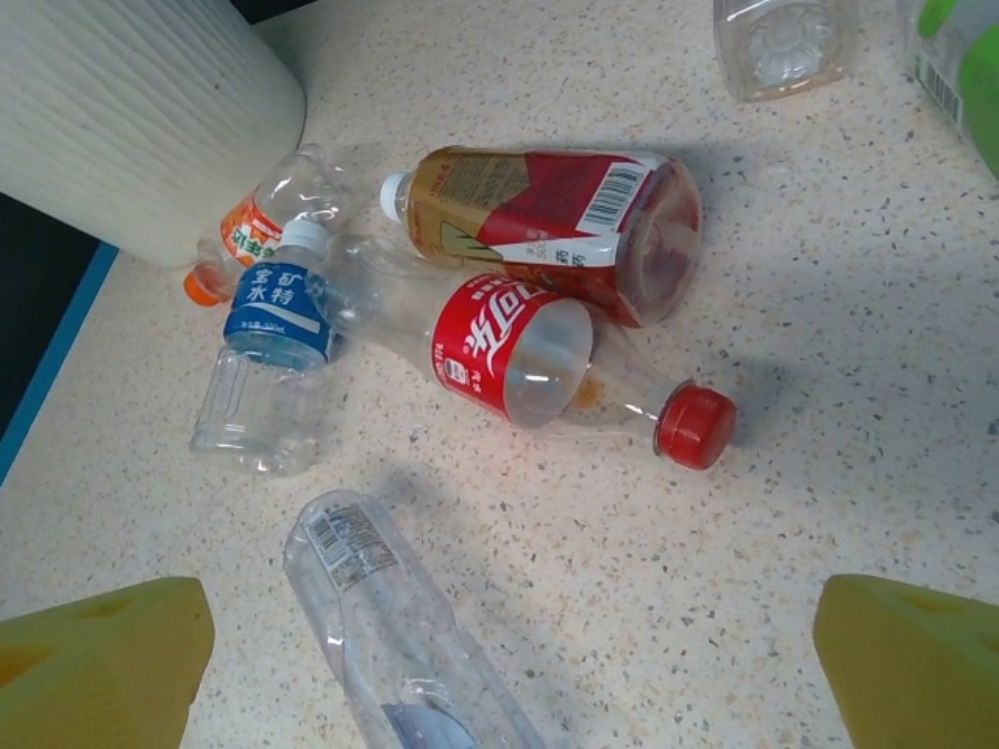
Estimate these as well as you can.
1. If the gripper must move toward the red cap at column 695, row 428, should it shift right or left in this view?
Right.
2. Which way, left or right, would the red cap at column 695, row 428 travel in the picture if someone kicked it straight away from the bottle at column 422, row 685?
Right.
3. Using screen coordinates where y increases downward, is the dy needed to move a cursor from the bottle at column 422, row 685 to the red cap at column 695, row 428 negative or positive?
Negative.
